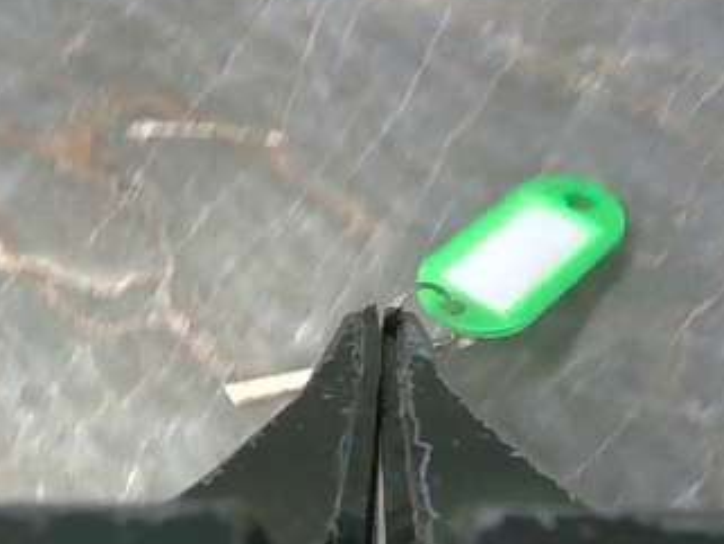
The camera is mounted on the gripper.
From what you can see, is the green key narrow enough to fit between fingers opened to 0.3 inches?
nope
Horizontally speaking, does the green key need to move left or right to be in the middle of the image?
left
